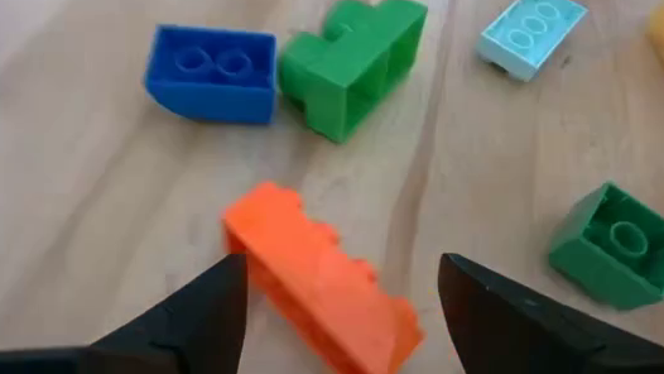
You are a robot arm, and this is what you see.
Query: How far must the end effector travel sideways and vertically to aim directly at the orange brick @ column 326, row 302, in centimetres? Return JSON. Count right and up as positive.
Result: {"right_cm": -0.6, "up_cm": -0.6}
